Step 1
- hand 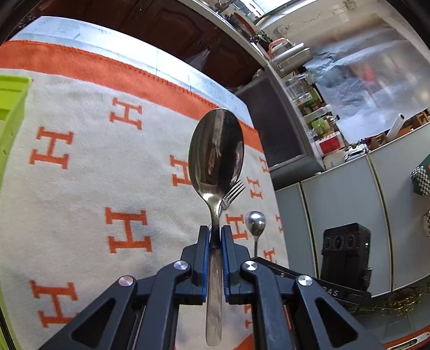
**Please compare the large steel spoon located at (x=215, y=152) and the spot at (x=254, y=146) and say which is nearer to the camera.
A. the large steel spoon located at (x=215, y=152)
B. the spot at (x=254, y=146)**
A.

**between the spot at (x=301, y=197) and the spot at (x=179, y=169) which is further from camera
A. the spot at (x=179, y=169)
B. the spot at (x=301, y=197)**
B.

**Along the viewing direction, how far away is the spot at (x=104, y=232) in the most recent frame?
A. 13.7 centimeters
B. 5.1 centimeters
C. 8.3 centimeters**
A.

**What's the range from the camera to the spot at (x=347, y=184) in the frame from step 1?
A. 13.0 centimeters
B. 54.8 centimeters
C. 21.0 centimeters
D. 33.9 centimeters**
B.

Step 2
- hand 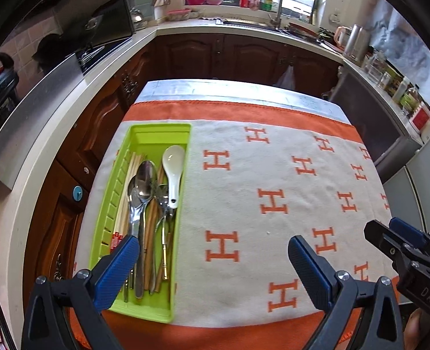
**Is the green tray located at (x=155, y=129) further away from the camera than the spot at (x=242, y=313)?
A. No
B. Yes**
B.

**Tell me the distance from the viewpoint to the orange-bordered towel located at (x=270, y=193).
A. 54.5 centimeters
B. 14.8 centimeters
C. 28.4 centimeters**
C.

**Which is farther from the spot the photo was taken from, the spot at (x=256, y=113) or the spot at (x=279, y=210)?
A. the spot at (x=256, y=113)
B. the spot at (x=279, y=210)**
A.

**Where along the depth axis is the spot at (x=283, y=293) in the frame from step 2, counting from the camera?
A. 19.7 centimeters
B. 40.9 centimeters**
A.

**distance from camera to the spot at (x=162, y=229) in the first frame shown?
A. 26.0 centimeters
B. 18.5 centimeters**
B.

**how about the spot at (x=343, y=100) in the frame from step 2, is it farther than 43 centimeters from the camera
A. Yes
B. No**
A.

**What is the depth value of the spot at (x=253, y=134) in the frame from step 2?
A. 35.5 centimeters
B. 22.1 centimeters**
A.

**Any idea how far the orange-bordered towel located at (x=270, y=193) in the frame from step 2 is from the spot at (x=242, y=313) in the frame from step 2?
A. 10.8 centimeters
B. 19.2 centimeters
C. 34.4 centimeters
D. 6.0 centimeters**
B.

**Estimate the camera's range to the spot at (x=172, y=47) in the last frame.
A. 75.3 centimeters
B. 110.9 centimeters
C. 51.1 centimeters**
A.

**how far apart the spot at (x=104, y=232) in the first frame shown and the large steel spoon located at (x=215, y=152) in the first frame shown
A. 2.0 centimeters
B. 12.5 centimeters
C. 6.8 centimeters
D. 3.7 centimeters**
B.

